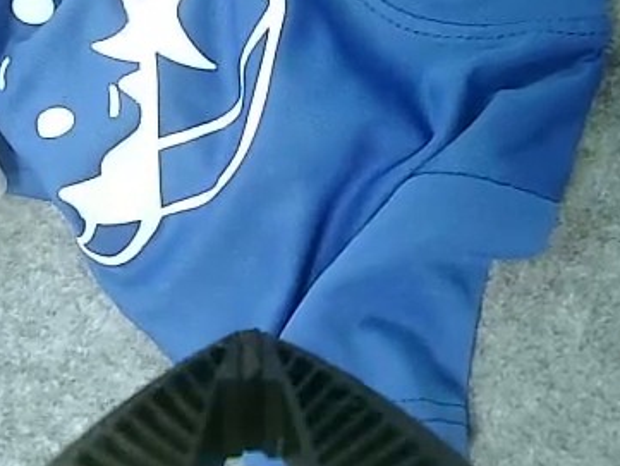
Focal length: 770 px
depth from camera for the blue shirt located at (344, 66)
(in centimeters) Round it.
Its depth is about 22 cm.
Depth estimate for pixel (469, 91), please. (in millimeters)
Roughly 218 mm from the viewpoint.
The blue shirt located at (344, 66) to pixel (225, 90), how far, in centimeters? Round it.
4 cm
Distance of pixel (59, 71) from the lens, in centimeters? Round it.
Around 22 cm.
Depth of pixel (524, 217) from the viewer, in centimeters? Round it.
The depth is 21 cm.
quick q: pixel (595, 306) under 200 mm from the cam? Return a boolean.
False
